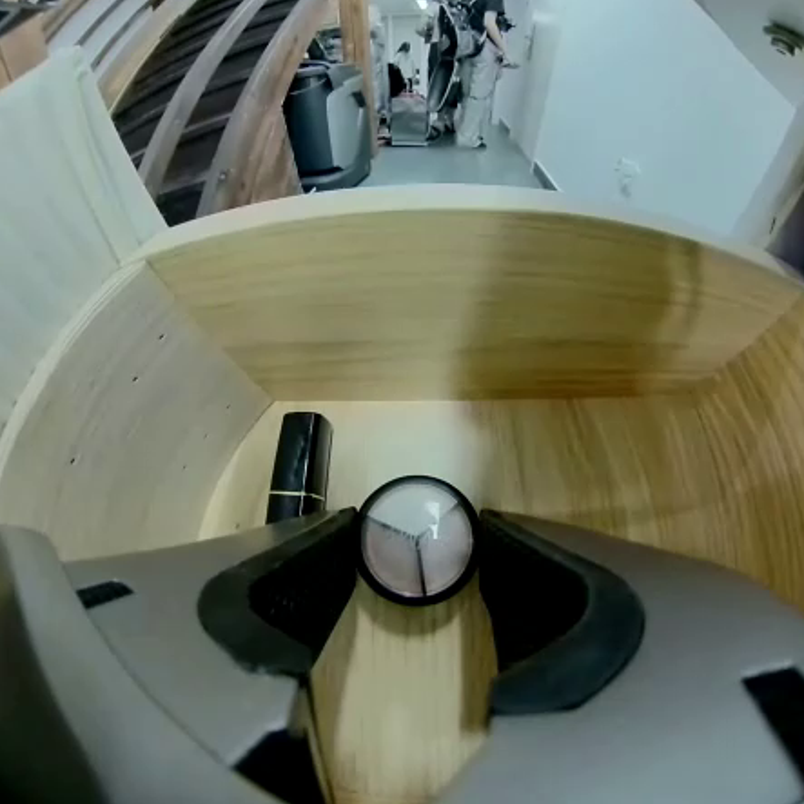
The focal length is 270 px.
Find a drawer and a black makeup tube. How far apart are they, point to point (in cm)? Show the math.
Drawer: at (494, 311), depth: about 8.8 cm
Black makeup tube: at (296, 465), depth: about 10.8 cm
Gap across the image: about 9.8 cm
Depth gap = 10.8 - 8.8 = 2.0 cm
Total distance = sqrt(gap across the image^2 + depth gap^2) = sqrt(9.8^2 + 2.0^2) = 10.0 cm
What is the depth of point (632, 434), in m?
0.129
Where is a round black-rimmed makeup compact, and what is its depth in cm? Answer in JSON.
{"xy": [418, 539], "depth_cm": 9.5}
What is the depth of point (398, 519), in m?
0.098
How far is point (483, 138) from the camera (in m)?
1.971
